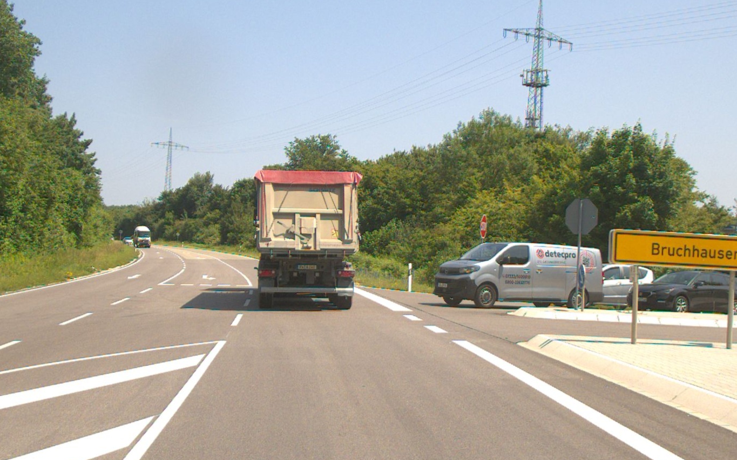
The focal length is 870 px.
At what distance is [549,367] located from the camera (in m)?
11.5

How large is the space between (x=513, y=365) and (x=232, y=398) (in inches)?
173

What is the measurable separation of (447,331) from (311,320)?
140 inches

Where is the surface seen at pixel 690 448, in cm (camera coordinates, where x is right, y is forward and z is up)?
(252, 691, -164)

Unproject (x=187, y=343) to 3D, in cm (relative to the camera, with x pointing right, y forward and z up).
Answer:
(-294, 1403, -176)

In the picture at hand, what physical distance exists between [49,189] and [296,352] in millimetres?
43018

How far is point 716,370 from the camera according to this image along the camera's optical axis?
34.6 feet

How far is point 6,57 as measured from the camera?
214 feet

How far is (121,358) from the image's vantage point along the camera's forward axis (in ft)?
39.3

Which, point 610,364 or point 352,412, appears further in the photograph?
point 610,364

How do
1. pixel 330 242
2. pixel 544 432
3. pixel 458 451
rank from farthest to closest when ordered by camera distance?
pixel 330 242, pixel 544 432, pixel 458 451

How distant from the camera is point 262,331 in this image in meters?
16.2

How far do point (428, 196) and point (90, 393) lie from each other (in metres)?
65.0

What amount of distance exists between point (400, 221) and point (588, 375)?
188ft

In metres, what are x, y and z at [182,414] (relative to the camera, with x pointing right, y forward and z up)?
(-1.74, 8.05, -1.65)

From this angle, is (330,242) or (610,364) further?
(330,242)

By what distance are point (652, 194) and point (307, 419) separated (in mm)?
36251

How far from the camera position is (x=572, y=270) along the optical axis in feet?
85.2

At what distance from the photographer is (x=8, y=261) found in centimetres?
4183

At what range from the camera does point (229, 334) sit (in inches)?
612

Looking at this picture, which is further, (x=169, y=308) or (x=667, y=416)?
(x=169, y=308)

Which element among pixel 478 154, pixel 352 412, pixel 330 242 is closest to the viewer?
pixel 352 412

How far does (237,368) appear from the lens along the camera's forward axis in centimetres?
1104
